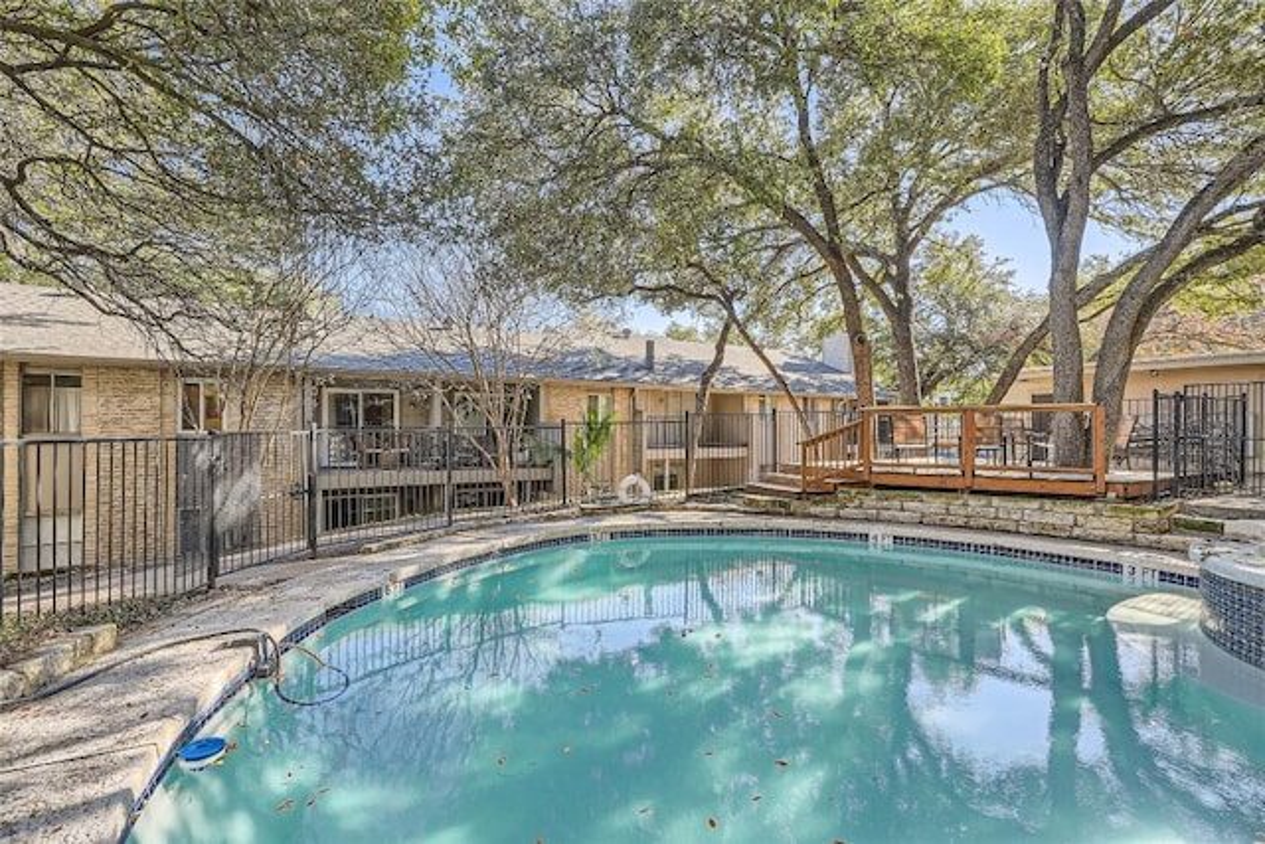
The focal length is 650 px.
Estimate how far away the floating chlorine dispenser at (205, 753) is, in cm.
347.9
